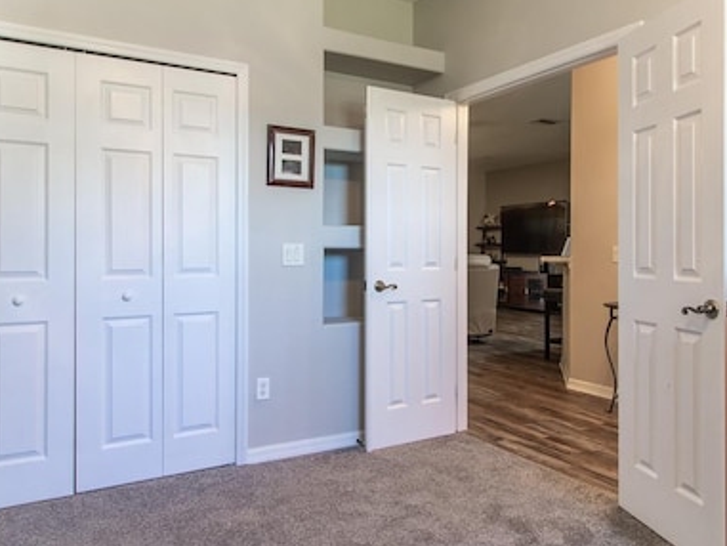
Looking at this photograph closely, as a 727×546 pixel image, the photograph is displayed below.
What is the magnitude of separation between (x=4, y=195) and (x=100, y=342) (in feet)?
2.48

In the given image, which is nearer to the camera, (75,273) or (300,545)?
(300,545)

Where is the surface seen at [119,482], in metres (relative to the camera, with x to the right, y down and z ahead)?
(-1.15, 0.98, 2.75)

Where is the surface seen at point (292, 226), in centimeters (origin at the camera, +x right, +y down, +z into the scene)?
(-39, -26, 317)

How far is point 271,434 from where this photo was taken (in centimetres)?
313

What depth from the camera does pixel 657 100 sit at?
7.20 ft

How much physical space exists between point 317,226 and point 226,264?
0.56 meters

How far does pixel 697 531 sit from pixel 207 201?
2.50 m

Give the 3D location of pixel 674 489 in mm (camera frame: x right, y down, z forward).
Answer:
(1149, 799, 2133)

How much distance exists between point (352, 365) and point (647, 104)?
202 centimetres

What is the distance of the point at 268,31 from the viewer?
10.1ft

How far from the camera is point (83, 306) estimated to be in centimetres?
266

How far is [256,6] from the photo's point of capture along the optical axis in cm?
304

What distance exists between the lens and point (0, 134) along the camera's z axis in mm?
2484

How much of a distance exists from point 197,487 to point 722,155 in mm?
2535

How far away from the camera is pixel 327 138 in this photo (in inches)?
129

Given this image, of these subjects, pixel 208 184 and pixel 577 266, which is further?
pixel 577 266

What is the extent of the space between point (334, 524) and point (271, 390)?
0.95 metres

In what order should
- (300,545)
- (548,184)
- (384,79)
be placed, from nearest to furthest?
1. (300,545)
2. (384,79)
3. (548,184)

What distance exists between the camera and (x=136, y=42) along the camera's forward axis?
276cm

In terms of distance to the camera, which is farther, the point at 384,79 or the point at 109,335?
the point at 384,79

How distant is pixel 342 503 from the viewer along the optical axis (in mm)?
2549

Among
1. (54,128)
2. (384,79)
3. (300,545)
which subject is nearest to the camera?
(300,545)
